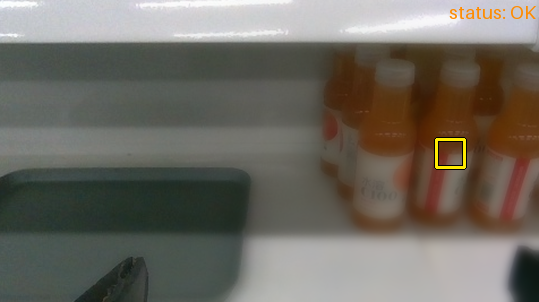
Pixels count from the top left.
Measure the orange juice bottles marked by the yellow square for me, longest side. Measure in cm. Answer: It's about 19.7 cm long.
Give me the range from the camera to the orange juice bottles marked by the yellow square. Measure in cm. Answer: Looks like 48.7 cm.
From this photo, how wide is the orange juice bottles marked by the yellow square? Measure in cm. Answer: I'd estimate 6.3 cm.
